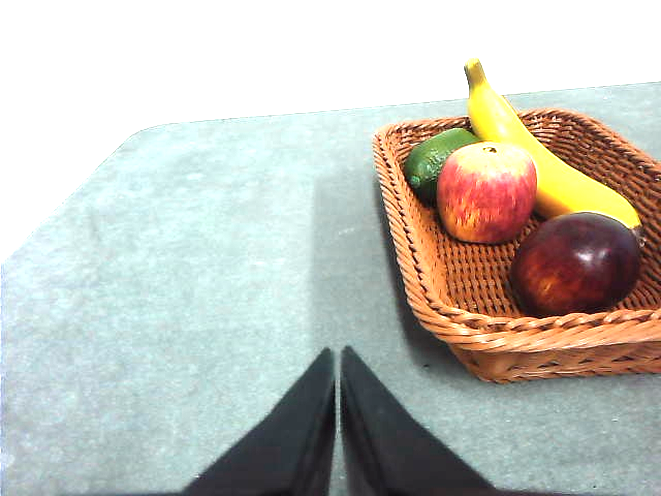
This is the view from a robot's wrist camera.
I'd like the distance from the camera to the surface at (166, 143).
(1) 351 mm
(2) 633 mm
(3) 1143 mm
2
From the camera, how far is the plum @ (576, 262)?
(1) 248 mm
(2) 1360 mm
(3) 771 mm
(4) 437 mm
1
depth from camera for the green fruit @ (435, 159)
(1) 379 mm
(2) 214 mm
1
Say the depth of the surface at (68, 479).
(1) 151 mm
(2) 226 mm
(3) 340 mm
2
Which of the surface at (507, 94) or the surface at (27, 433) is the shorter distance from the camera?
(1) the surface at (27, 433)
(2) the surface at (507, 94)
1
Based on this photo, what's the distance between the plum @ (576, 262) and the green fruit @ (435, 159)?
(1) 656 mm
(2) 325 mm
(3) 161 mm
3
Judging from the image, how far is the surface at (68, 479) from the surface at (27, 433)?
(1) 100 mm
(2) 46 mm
2
